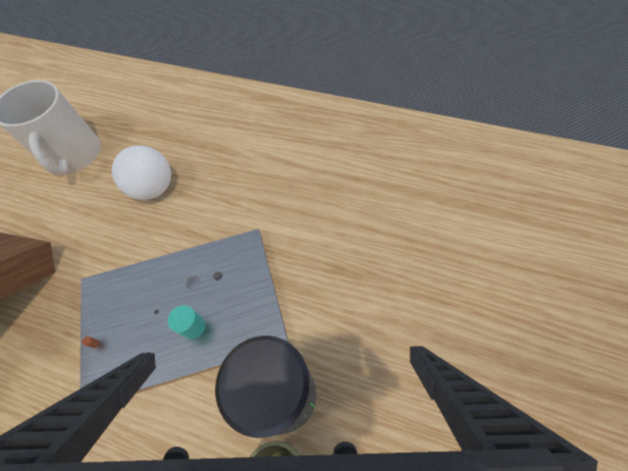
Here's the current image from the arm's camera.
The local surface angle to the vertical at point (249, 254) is 90 degrees.
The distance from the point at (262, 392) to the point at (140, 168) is 0.305 metres.
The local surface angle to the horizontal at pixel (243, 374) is 0 degrees.
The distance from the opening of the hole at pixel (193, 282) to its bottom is 0.006 metres.
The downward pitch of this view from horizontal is 62 degrees.
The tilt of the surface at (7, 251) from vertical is 47 degrees.
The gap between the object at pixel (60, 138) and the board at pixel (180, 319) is 0.144 metres.
